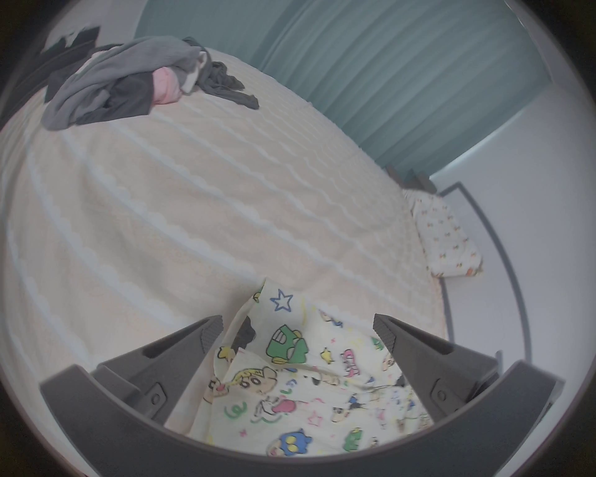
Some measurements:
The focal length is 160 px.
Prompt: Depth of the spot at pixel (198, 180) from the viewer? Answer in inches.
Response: Somewhere near 7.4 inches.

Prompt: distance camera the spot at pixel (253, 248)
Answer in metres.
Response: Depth: 0.193 metres.

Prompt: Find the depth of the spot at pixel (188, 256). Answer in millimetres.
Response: The depth is 146 millimetres.

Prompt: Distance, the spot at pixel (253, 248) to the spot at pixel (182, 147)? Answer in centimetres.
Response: 19.2 centimetres or so.

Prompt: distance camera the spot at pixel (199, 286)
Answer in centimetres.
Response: 13.9 centimetres or so.

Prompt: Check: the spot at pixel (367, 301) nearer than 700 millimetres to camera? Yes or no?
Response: yes

